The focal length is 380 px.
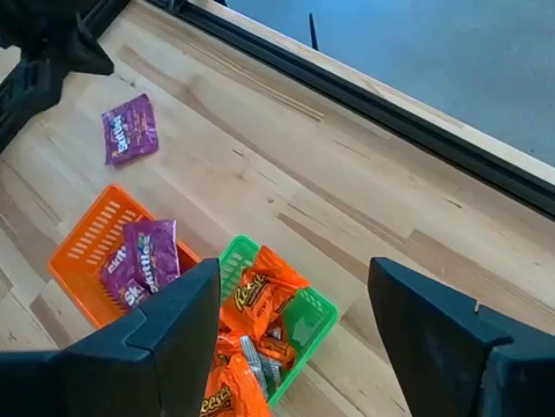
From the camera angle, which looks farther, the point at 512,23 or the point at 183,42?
the point at 512,23

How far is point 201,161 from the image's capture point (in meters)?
0.439

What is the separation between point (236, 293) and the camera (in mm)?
326

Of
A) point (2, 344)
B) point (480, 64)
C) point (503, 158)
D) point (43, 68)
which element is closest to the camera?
point (43, 68)

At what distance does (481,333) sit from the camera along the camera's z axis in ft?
0.212

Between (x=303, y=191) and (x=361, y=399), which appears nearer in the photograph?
(x=361, y=399)

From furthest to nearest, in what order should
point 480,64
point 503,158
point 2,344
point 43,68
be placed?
point 480,64 > point 2,344 > point 503,158 > point 43,68

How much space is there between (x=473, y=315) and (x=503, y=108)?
4.619 ft

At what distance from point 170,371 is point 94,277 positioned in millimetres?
401

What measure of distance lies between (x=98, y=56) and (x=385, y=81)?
1.179 meters

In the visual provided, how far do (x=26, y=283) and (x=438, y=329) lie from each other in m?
0.517

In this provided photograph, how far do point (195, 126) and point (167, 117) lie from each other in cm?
4.6

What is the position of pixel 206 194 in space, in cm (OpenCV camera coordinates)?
(-8.1, -1.6, 42.5)

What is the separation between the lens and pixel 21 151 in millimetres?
525

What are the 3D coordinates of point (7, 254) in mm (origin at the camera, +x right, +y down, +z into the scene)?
(-351, 59, 475)

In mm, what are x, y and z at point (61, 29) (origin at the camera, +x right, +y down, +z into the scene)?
(-197, -163, 337)

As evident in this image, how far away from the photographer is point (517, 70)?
4.159 ft

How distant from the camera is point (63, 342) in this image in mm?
416

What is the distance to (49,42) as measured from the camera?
0.324 meters

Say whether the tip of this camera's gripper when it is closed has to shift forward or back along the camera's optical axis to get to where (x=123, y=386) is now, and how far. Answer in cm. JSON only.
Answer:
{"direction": "back", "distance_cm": 6.2}

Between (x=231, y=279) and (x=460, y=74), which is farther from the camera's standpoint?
(x=460, y=74)

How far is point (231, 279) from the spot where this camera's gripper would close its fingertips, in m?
0.254

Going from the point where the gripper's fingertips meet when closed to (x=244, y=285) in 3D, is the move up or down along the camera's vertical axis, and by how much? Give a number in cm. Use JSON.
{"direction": "down", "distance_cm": 4.7}

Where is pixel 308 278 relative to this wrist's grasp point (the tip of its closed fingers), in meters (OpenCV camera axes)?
(0.022, 0.049, 0.258)

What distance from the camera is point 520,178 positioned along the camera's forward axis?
33.6 centimetres

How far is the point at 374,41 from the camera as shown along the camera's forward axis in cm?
144.7

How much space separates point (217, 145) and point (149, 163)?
91 millimetres
